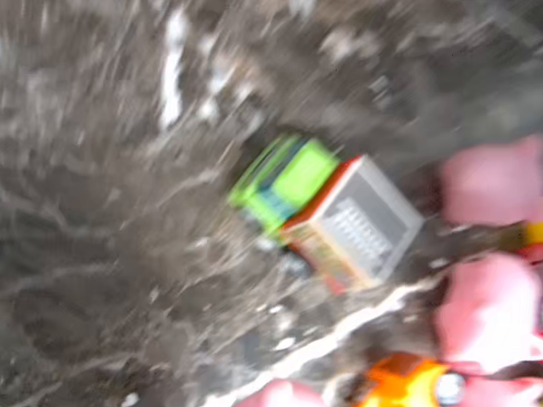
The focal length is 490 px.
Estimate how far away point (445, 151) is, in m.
0.215
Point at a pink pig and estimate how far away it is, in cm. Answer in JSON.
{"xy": [497, 181], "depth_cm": 19.1}
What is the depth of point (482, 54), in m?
0.232
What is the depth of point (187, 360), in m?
0.159
